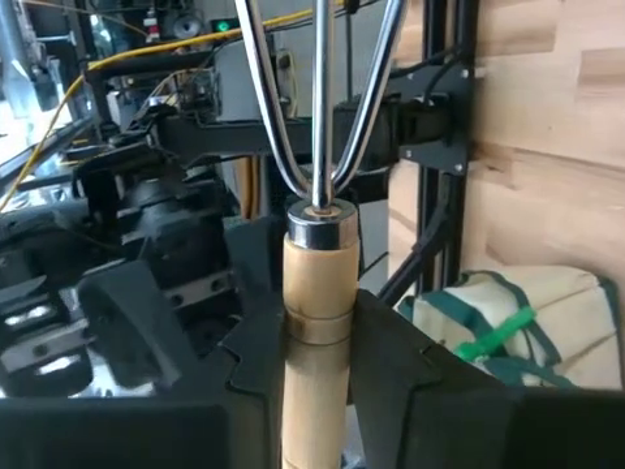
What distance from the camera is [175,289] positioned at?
19.6 centimetres

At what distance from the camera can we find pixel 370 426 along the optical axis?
83mm

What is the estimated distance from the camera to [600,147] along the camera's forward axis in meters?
0.388

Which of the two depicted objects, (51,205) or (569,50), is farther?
(569,50)

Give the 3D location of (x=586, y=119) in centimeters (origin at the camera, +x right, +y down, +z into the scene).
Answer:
(24.1, -10.2, 39.5)

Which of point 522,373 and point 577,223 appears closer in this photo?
point 522,373

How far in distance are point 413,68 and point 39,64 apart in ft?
20.787

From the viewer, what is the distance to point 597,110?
1.265 ft

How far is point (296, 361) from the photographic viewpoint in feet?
0.323

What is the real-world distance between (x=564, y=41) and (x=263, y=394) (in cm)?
45.5

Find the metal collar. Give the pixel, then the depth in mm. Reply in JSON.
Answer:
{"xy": [320, 224], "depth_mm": 88}

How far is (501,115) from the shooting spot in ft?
1.578

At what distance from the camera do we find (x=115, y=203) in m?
0.276

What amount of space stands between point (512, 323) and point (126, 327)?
0.310m

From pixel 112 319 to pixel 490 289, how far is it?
32.6cm

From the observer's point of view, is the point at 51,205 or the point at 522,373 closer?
the point at 51,205

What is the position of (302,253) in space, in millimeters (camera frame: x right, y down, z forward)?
(-2, 4, 90)

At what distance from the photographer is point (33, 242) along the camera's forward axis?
0.224 m
